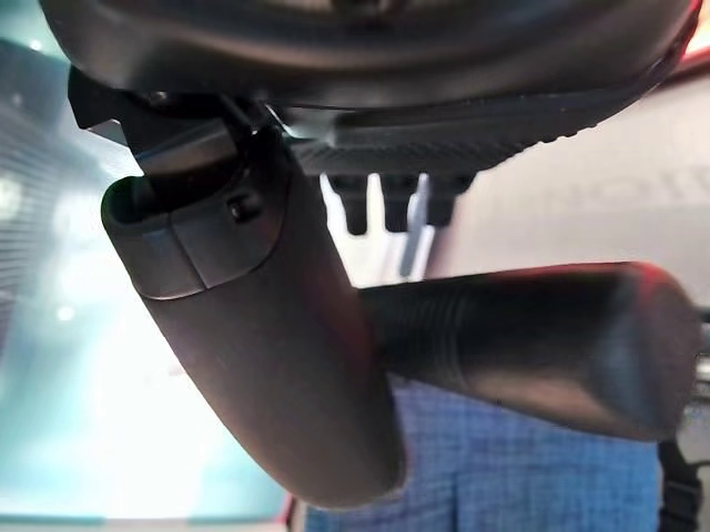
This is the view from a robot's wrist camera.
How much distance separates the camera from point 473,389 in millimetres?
84 mm
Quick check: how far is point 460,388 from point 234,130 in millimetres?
78 mm
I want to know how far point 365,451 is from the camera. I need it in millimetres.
79 mm
